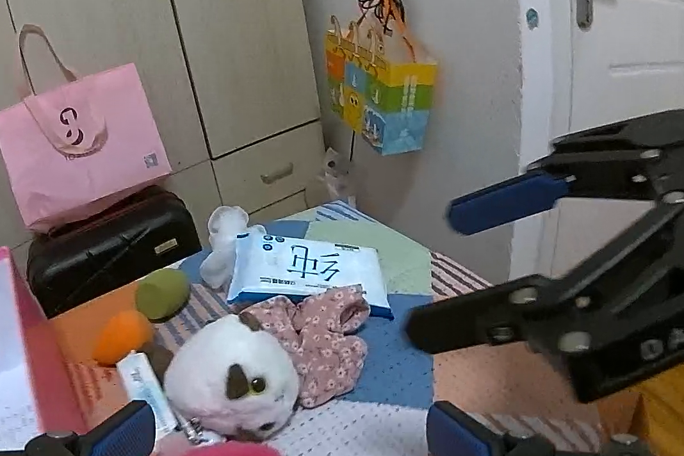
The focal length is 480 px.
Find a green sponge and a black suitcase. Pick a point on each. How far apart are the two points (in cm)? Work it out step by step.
Green sponge: at (162, 293), depth ≈ 38.8 cm
Black suitcase: at (114, 248), depth ≈ 85.6 cm
Offset in the image plane ≈ 23.6 cm
Depth offset = 85.6 - 38.8 = 46.8 cm
Straight-line distance = √(offset in the image plane² + depth offset²) = √(23.6² + 46.8²) = 52.4 cm
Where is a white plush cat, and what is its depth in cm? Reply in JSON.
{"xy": [232, 380], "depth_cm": 24.8}
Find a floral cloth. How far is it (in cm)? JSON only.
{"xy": [325, 341], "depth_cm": 30.4}
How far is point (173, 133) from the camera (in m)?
1.05
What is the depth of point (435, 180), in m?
0.97
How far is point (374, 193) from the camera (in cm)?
121.6
